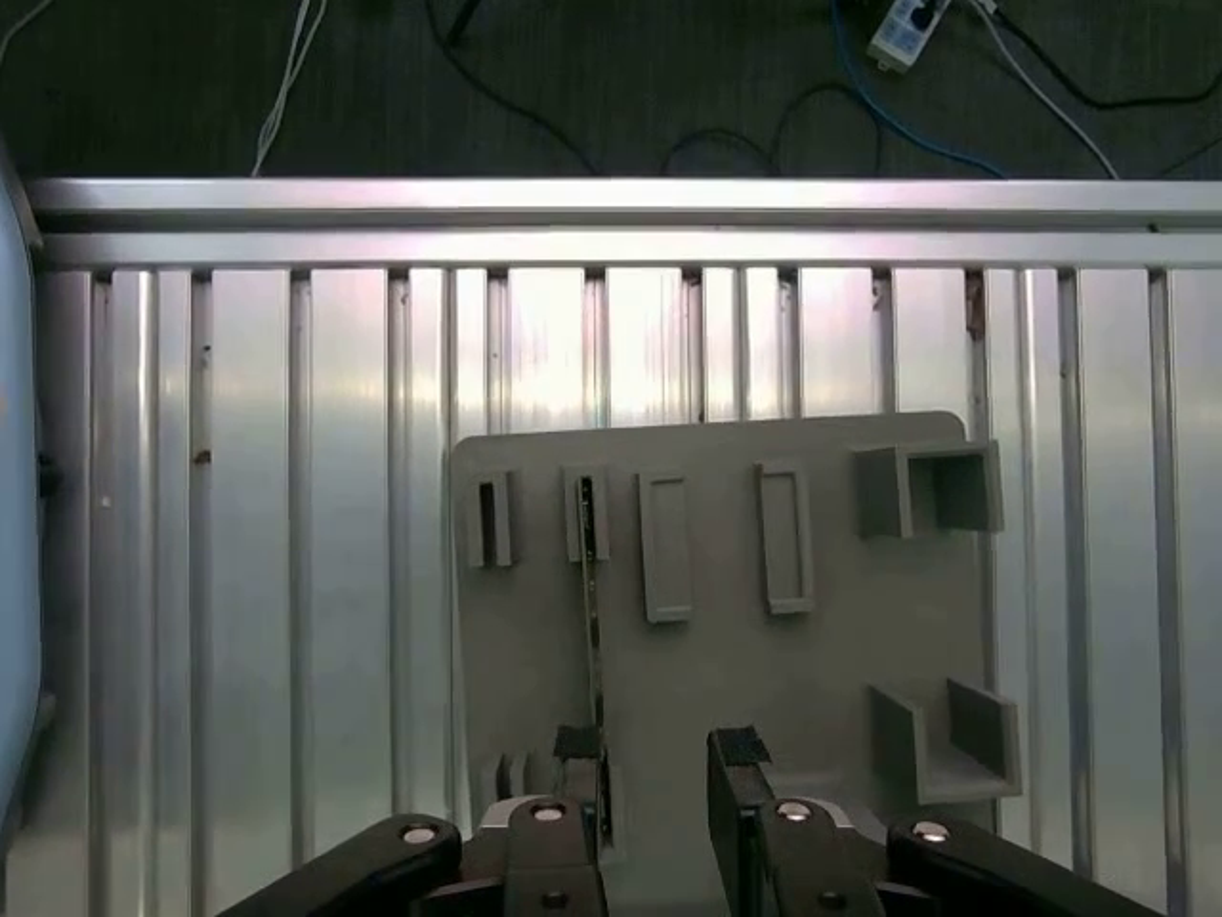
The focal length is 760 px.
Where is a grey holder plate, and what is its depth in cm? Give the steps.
Location: (760, 602)
Opposite edges: (466, 680), (981, 650)
Span in the image = sqrt((981 - 466)^2 + (680 - 650)^2) = 516 px
True span: about 20.6 cm
Depth = focal length * true span / span in the image = 760 * 20.6 / 516 = 30.3 cm
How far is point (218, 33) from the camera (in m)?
1.129
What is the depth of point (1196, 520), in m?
0.315
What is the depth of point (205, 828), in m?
0.297
